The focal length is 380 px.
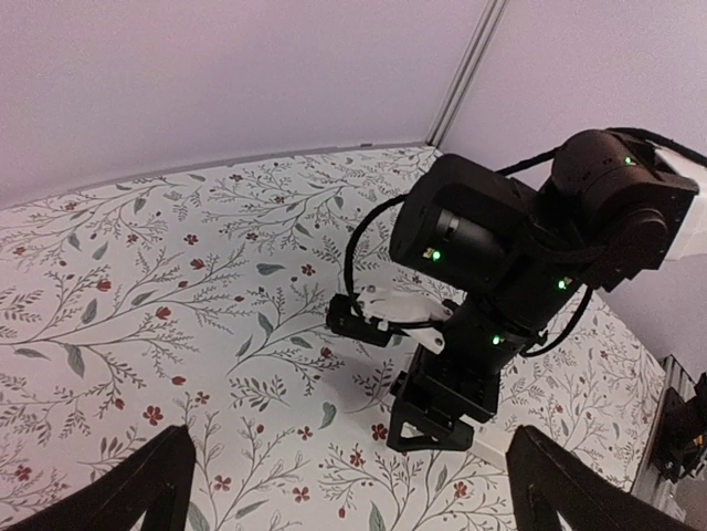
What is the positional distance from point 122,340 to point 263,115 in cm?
40.2

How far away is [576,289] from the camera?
0.663 ft

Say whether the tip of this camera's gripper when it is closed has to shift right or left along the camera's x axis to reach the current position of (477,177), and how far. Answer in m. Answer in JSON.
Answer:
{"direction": "right", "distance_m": 0.070}

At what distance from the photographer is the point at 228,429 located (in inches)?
10.97

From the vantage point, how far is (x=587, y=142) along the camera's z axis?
18.3 centimetres

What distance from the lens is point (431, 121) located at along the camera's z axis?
84.1 cm

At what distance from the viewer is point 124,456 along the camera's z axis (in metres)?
0.230

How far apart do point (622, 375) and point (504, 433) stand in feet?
0.976

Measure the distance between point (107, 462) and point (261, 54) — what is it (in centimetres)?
52.0

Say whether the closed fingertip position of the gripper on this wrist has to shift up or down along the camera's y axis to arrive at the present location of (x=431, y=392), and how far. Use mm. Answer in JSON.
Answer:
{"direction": "down", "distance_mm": 39}

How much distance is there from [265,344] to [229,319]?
1.77 inches

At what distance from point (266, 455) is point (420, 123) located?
76.4 centimetres

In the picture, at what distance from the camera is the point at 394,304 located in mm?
277

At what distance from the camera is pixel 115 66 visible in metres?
0.356

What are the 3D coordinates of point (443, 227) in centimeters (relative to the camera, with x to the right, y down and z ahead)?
(5.0, -1.7, 19.7)

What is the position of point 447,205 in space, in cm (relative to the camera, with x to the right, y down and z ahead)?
(5.2, -2.9, 19.4)

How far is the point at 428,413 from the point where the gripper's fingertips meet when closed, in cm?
16.9

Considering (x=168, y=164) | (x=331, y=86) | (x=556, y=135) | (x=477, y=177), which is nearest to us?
(x=477, y=177)

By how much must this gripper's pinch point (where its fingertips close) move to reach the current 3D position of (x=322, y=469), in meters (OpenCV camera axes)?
(-0.023, 0.120, 0.186)

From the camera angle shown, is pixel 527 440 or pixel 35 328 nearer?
pixel 527 440

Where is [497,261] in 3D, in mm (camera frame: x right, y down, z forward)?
(84, 1, 203)

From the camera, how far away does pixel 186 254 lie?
1.295ft

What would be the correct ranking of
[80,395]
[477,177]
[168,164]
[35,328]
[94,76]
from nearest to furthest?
[477,177] → [80,395] → [35,328] → [94,76] → [168,164]

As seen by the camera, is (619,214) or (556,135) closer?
(619,214)

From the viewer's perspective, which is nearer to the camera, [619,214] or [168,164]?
[619,214]

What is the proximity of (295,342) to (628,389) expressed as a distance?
0.511 metres

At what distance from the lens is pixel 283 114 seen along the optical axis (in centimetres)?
57.6
